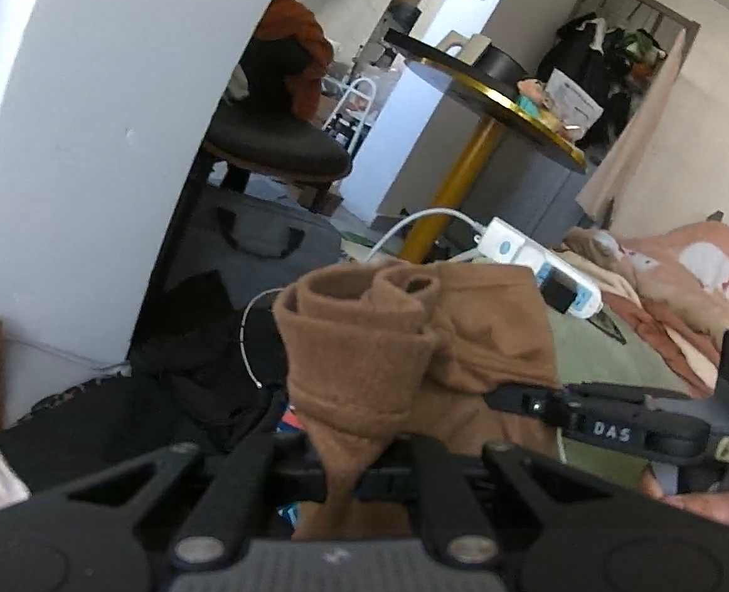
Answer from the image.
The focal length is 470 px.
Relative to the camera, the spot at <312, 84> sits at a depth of 98 centimeters.
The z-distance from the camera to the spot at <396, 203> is 206 centimeters.
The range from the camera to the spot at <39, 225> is 35 centimeters.
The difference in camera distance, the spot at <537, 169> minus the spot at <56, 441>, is 189 centimeters.
